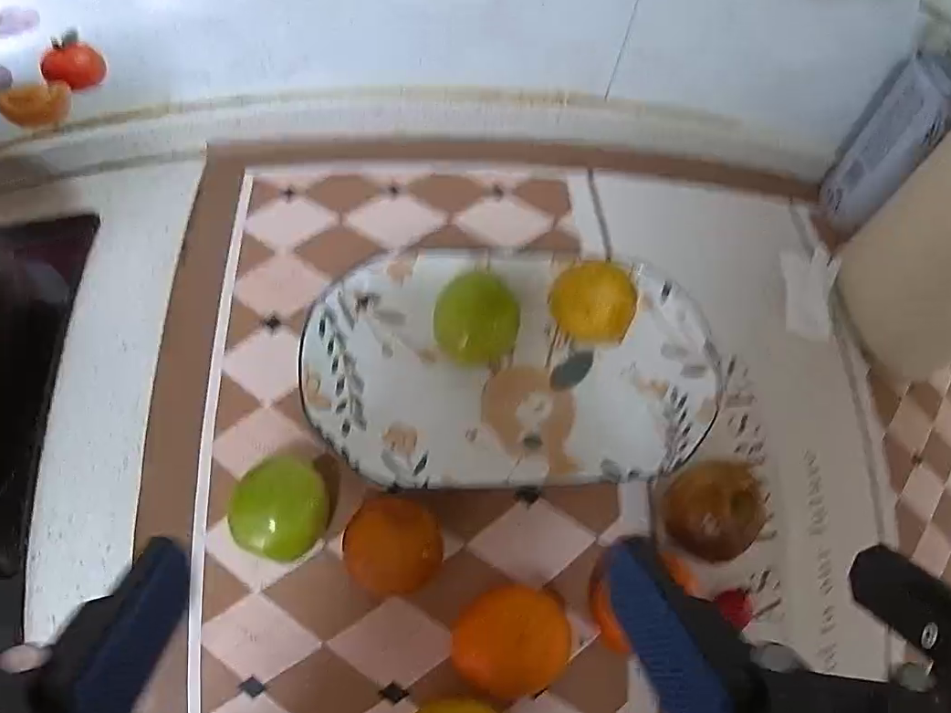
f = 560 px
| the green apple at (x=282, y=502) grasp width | 0.053 metres. |
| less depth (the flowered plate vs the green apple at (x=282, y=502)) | The green apple. |
